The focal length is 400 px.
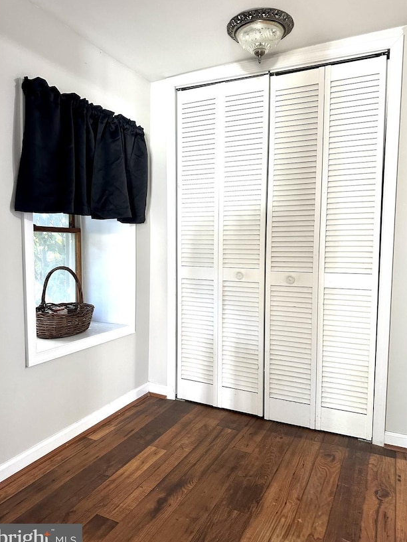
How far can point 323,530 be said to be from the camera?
1640mm

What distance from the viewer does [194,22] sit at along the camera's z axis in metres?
2.08

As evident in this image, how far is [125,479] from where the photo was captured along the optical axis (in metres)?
1.97

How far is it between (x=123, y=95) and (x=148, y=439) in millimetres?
2182

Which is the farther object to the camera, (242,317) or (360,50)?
(242,317)

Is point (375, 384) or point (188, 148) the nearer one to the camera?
point (375, 384)

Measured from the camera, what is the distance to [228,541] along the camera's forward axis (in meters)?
1.59

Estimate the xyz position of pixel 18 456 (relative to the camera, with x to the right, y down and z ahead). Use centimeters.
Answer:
(-92, 93, 199)

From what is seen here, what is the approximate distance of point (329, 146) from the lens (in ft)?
7.68

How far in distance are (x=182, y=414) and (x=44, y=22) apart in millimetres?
2434

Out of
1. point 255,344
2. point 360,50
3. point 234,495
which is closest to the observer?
point 234,495

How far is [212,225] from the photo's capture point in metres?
2.72

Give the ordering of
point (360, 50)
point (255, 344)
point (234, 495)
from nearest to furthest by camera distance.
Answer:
point (234, 495) → point (360, 50) → point (255, 344)

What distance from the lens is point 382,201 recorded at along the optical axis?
7.35 ft

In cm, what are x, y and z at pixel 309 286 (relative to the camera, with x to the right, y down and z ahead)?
(65, 9, 244)

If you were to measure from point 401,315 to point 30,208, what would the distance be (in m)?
2.04

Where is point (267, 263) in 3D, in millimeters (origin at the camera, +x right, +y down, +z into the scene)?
(413, -51, 2552)

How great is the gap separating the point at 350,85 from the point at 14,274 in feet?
6.85

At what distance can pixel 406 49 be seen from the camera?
6.98 feet

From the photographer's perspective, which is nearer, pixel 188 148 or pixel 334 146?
pixel 334 146

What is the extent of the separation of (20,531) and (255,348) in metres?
1.59

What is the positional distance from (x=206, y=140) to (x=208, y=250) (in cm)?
74

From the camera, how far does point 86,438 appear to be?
7.73ft
